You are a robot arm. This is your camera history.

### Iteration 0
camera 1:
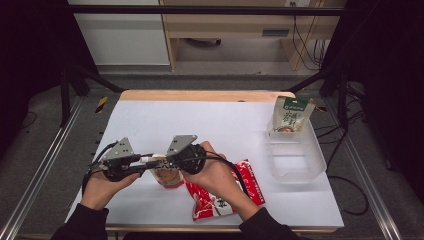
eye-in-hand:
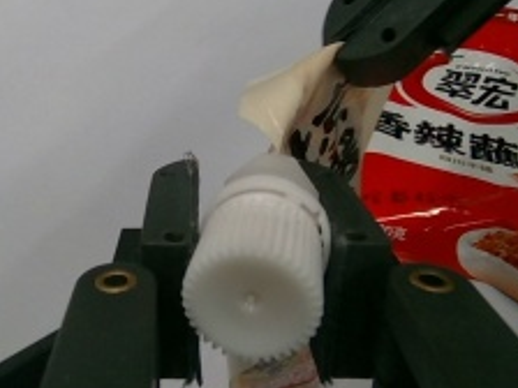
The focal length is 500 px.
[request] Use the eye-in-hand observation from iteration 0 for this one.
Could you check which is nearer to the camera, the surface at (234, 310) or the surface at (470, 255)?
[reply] Between the surface at (234, 310) and the surface at (470, 255), the one that comes first in depth is the surface at (234, 310).
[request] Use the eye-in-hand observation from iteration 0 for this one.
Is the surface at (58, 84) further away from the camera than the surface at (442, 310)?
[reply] Yes

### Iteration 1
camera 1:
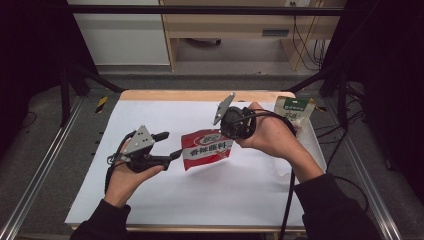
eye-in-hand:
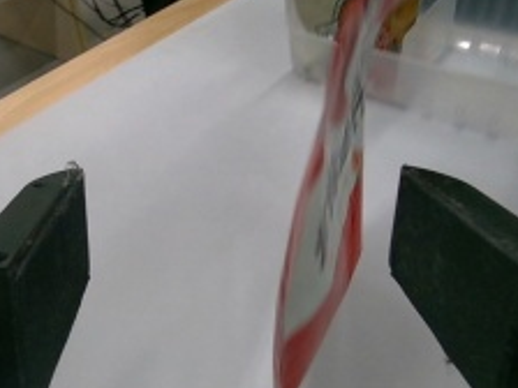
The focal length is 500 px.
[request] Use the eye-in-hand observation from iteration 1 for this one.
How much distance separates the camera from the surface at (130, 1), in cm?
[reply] The estimated depth of the surface at (130, 1) from the camera is 185.3 cm.
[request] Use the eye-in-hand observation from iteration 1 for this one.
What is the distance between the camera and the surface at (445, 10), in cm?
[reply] The distance from the camera to the surface at (445, 10) is 47.9 cm.
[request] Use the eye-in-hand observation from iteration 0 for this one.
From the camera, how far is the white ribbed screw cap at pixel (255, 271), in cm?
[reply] The white ribbed screw cap at pixel (255, 271) has a depth from the camera of 7.5 cm.
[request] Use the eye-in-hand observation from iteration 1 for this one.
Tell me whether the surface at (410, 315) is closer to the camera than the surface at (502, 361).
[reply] No
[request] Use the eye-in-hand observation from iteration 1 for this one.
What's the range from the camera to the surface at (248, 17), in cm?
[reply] The distance between the lens and the surface at (248, 17) is 57.6 cm.
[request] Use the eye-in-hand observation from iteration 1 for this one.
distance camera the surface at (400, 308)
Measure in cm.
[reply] Measured from the camera, the surface at (400, 308) is 29.2 cm away.
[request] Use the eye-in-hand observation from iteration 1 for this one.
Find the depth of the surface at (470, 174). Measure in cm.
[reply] The image puts the surface at (470, 174) at a depth of 37.6 cm.
